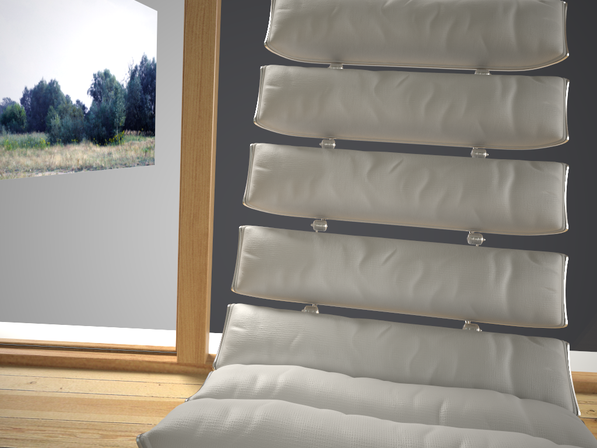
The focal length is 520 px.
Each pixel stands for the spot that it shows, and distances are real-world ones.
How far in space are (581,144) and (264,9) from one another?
0.92 metres

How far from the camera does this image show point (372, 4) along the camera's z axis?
0.98m

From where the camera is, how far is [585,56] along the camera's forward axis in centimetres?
137

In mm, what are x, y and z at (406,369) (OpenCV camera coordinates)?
(166, 247, 793)

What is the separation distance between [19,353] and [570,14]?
5.77ft

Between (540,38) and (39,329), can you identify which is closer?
(540,38)

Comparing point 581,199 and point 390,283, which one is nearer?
point 390,283

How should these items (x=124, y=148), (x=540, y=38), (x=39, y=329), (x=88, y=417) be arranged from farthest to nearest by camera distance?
(x=124, y=148) → (x=39, y=329) → (x=88, y=417) → (x=540, y=38)

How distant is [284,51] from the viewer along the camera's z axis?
3.37ft

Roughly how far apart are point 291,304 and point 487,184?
2.46 feet

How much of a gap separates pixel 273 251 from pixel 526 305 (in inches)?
16.7

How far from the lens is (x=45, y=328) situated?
1.72 metres

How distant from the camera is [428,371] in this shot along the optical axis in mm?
788

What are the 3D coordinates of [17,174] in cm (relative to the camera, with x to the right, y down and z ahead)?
(-1007, -123, 1855)

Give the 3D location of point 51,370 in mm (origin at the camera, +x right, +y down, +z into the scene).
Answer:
(-684, 449, 1432)

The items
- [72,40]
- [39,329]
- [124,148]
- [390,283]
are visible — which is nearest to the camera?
[390,283]

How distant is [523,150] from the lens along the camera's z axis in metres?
1.41

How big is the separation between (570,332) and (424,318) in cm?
42

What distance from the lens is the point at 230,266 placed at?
1440 mm

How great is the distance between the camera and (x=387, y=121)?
3.07 ft

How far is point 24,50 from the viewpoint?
1831cm

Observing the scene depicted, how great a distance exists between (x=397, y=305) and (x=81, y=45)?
76.7 ft

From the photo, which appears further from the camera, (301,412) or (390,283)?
(390,283)
